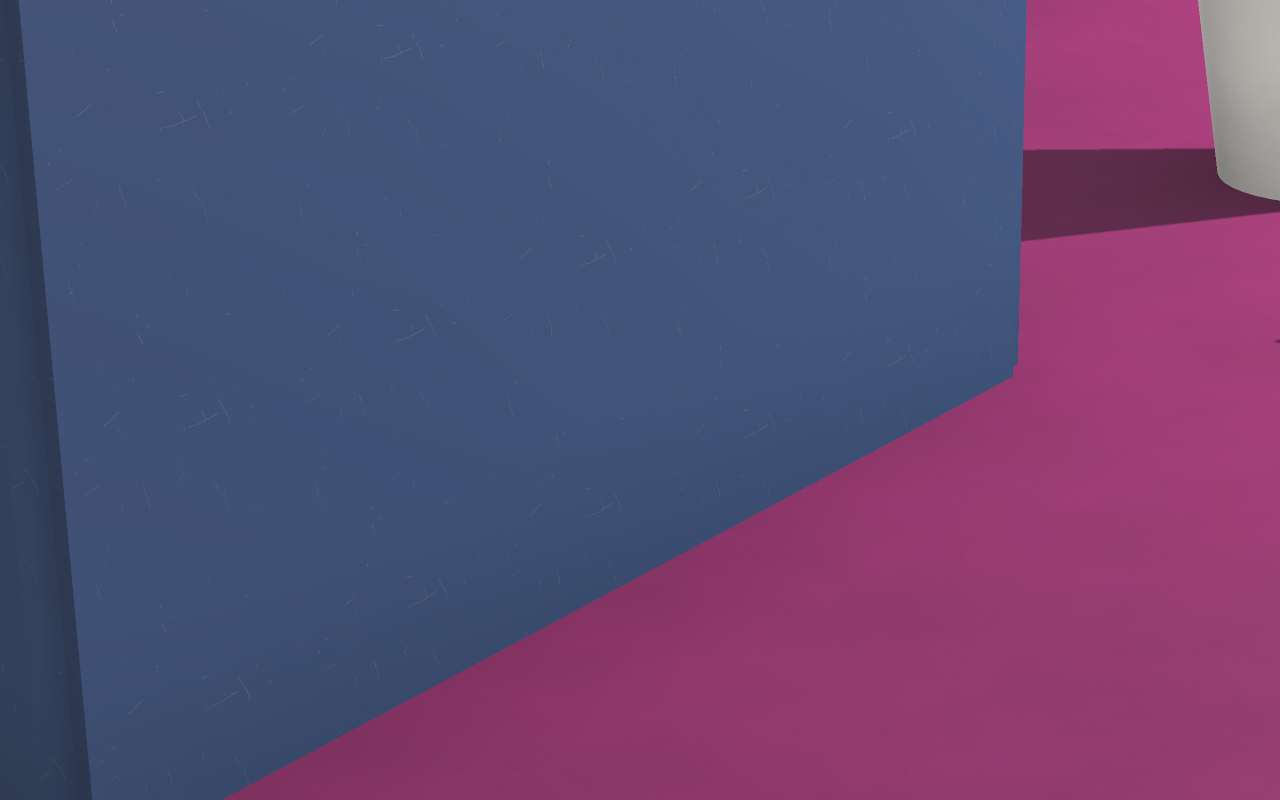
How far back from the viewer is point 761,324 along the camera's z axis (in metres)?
0.655

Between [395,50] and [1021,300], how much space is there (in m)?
0.281

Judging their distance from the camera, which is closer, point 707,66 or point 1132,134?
point 707,66

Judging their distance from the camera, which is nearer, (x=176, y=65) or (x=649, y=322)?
(x=176, y=65)

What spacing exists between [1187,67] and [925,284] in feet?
1.054

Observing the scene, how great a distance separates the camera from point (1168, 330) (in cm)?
76.9

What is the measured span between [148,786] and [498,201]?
0.124m

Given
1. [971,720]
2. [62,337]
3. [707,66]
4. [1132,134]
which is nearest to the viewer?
[62,337]

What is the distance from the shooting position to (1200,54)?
3.310ft

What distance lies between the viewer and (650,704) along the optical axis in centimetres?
58.6

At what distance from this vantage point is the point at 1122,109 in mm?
951

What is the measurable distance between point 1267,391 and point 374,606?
24.9 cm

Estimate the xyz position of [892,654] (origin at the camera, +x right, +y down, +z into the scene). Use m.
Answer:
(0.048, 0.048, 0.603)

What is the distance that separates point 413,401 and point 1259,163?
1.194ft

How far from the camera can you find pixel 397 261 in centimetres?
56.1

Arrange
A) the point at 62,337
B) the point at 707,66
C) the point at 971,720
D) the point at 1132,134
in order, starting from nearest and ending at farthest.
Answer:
the point at 62,337
the point at 971,720
the point at 707,66
the point at 1132,134

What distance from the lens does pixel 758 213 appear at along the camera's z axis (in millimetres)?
646

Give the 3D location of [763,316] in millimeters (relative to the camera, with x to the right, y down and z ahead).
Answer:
(26, -17, 655)

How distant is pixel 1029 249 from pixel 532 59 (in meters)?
0.279

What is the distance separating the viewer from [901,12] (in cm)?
67.2

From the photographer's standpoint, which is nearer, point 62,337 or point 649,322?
point 62,337

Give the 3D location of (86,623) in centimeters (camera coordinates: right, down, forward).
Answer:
(-9.1, 3.7, 51.9)

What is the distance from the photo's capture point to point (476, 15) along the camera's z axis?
564 millimetres
